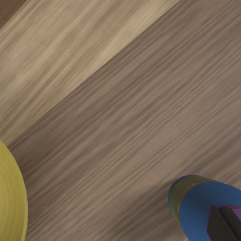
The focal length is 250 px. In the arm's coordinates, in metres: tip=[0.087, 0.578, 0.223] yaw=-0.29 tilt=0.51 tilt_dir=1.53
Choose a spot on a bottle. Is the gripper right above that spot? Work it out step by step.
Bottle: pixel (198, 202)
Going straight down, the gripper lands at: (112, 178)
Offset right in the picture ≈ 0.066 m
Offset up in the picture ≈ -0.008 m
Picture right, in the arm's axes = (cos(yaw), sin(yaw)) = (cos(-0.29), sin(-0.29)) = (0.958, -0.286)
Picture up, in the arm's axes = (-sin(yaw), cos(yaw)) = (0.286, 0.958)
Move = offset right × picture right + offset up × picture up = 0.066 × (0.958, -0.286) + (-0.008) × (0.286, 0.958) = (0.061, -0.027) m
Target = tip + move = (0.087, 0.578) + (0.061, -0.027) = (0.148, 0.551) m
Distance to move = √(0.061² + (-0.027)²) = 0.067 m
Lined up (within 0.02 m)? 0.067 ≥ 0.02, so no
